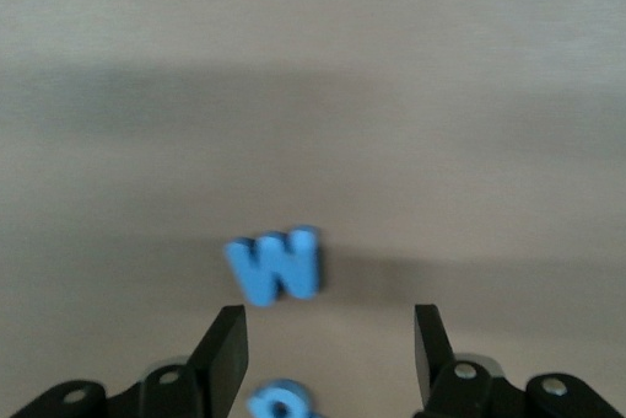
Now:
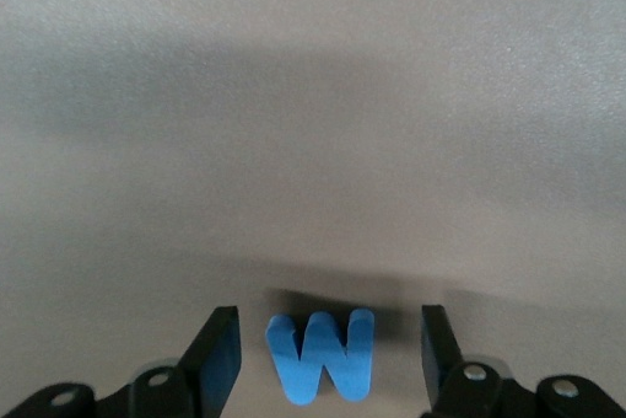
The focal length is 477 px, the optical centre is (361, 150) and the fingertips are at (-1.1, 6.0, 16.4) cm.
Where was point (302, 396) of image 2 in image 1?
[262, 300]
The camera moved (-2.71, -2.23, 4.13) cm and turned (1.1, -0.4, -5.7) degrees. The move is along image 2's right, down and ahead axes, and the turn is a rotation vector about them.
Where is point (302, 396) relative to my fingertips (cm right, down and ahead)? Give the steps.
Same point in image 1: (262, 300)
Lens distortion: small
With the camera's turn undone = (262, 300) rotated by (-1.1, 0.4, 5.7) degrees = (250, 299)
Shift in y = 299 - 396 = -97 px
Pixels from centre = 299 - 150 = 149 px
Depth = (focal length * move down - pixels from centre * move ahead) / shift = (477 * (-2.23) - 149 * 4.13) / (-97) = (-1063.71 - 615.37) / (-97) = -1679.08 / (-97) = 17.3 cm
Right of the camera = (x - centre x) * depth / focal length = (302 - 361) * 17.3 / 477 = -2.1 cm
Down from the camera = (y - centre y) * depth / focal length = (396 - 150) * 17.3 / 477 = 8.9 cm
Offset = (right, down, depth) - fingertips = (-2.1, 8.9, 17.3) - (-1.1, 6.0, 16.4) = (-1.0, 2.9, 0.9) cm
Between the fingers? no
